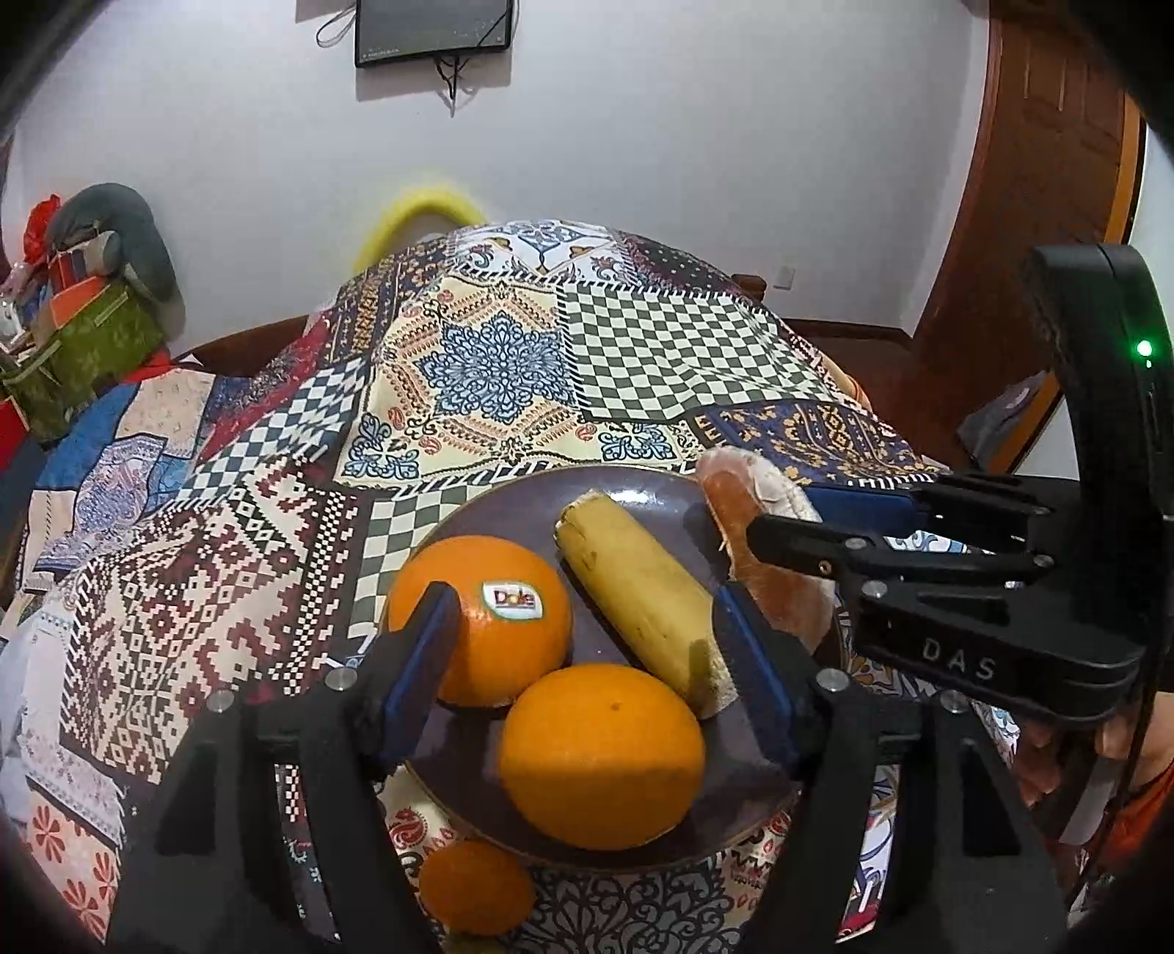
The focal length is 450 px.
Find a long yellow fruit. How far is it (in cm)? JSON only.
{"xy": [646, 594], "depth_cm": 16.5}
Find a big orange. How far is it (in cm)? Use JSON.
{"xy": [515, 604], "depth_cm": 13.7}
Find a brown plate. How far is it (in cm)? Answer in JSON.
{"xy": [743, 789], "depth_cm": 12.5}
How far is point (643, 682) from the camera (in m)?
0.12
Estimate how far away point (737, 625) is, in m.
0.10
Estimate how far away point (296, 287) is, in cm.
108.1
